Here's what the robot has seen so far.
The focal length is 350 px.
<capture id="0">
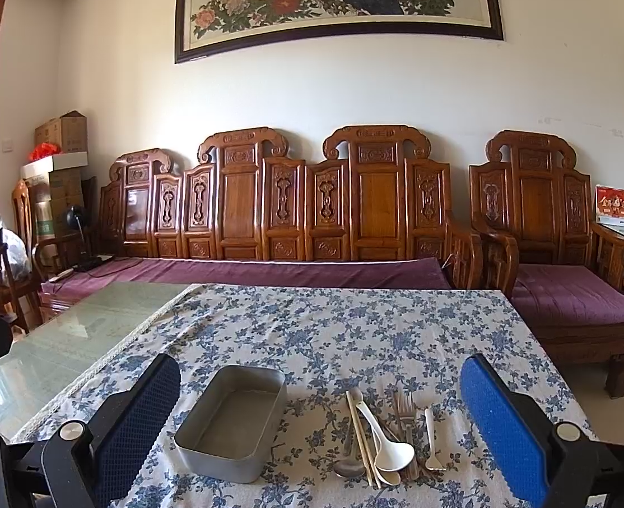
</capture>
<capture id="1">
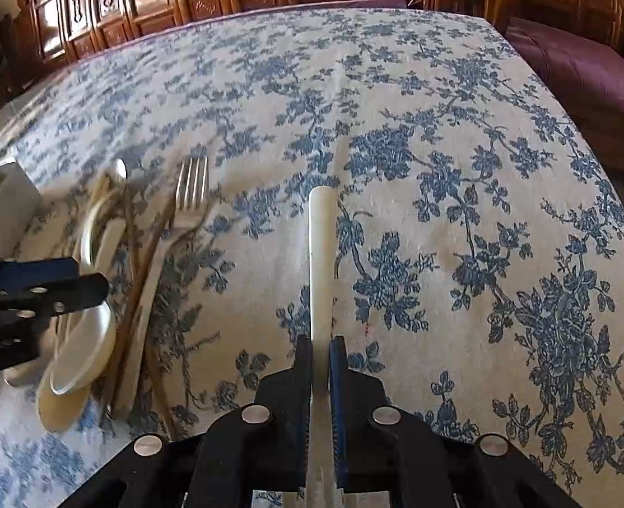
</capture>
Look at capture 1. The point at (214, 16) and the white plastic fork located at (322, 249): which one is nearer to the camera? Closer: the white plastic fork located at (322, 249)
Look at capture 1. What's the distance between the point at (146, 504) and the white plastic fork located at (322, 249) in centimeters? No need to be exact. Roughly 11 centimetres.
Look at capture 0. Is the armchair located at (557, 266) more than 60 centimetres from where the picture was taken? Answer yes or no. yes
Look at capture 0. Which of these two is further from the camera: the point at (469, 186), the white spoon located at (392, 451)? The point at (469, 186) is further away.
